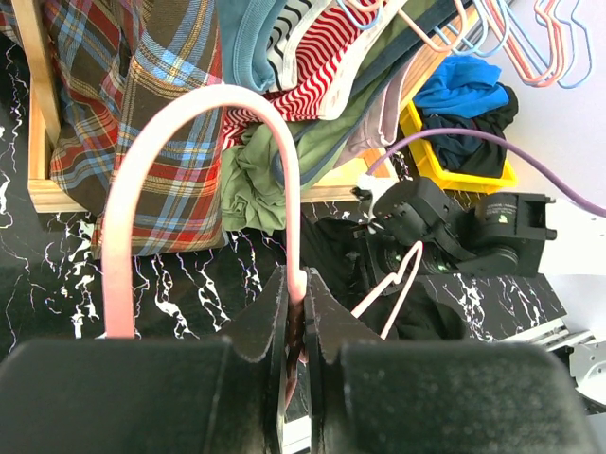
sensor-to-spot at pixel (153, 253) distance:
45.9 cm
more remote of the spot at pixel (412, 120) and the spot at pixel (412, 201):
the spot at pixel (412, 120)
range the spot at pixel (412, 120) to the spot at pixel (163, 78):
68.4 cm
camera range gap the spot at pixel (320, 235) over the spot at pixel (231, 55):
22.7 cm
measured depth of the spot at pixel (163, 78):
23.7 cm
the spot at pixel (412, 201) → the spot at pixel (306, 154) length:
14.3 cm
